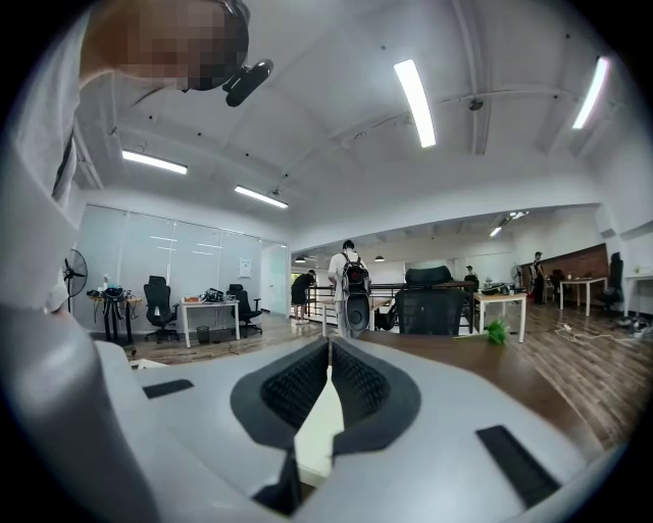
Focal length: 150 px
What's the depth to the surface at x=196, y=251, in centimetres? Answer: About 281.5 centimetres from the camera.
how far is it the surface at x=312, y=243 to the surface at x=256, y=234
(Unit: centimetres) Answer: About 161.8 centimetres apart.
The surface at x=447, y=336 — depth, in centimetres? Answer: The depth is 68.5 centimetres.
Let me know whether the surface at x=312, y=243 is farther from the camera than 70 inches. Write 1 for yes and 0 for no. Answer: 1
